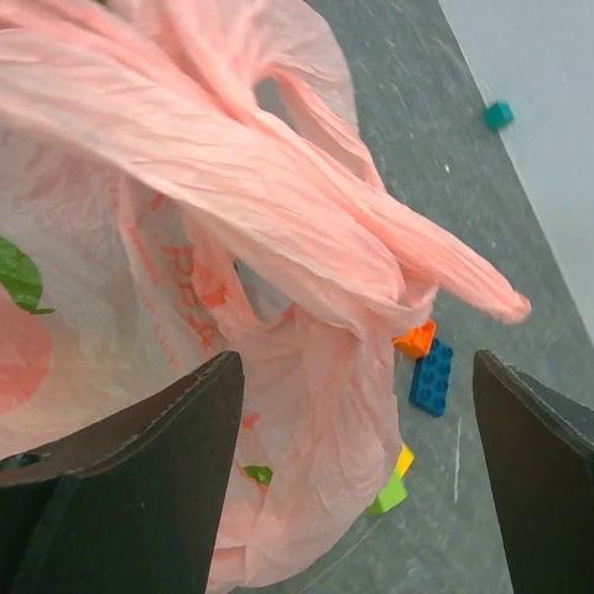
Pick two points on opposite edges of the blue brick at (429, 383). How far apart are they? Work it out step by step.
Real size ≈ 6.5 cm
Endpoints: (425, 411), (437, 337)
Apparent size = √((437 − 425)² + (411 − 337)²) = 75 px
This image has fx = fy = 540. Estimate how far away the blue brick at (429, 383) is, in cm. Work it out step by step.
Distance = focal length × real size ÷ apparent size = 540 × 6.5 ÷ 75 = 46.8 cm
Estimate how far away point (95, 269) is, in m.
0.218
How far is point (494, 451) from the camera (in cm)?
12.5
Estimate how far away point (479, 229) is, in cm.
58.1
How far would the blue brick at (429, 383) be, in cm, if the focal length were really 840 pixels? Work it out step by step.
Distance = focal length × real size ÷ apparent size = 840 × 6.5 ÷ 75 = 72.8 cm
